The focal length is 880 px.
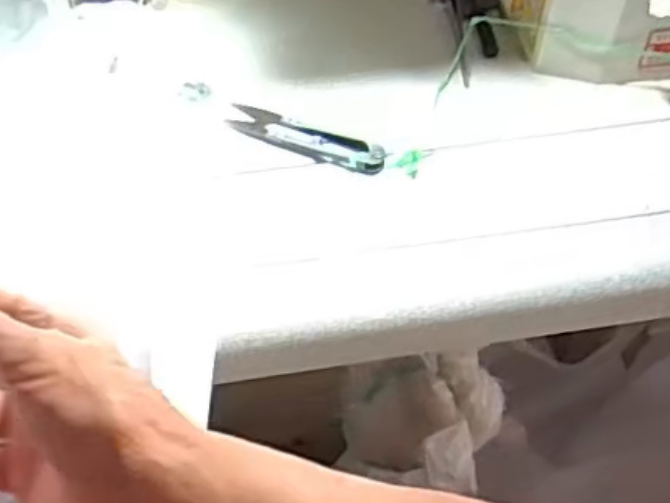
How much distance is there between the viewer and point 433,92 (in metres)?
0.514

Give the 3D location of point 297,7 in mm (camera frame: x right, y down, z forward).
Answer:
(-25, -163, 580)

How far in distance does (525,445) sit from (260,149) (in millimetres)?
421

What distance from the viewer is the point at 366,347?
0.430 metres

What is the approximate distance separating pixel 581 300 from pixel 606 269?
0.020m

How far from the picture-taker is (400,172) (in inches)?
18.58

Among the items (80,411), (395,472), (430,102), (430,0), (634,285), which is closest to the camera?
(80,411)

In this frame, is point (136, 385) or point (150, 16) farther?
point (150, 16)

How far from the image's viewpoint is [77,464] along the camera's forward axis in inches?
11.42

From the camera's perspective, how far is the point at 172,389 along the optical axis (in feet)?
1.342

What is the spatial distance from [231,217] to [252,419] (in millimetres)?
567

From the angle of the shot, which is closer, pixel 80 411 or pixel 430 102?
pixel 80 411

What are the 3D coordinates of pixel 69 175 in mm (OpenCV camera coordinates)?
(-141, -40, 461)

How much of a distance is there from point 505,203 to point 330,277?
10.0cm

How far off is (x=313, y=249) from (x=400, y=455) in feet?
0.718

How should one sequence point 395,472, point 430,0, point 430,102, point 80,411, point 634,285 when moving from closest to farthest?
point 80,411 < point 634,285 < point 430,102 < point 430,0 < point 395,472

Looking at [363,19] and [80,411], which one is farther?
[363,19]

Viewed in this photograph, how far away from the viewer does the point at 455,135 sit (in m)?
0.491

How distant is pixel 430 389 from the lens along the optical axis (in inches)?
23.02

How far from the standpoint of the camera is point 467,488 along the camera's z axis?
573mm

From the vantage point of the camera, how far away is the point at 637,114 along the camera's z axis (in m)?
0.508

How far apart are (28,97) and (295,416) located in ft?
1.913

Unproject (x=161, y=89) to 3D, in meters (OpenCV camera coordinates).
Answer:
(-0.102, -0.095, 0.510)
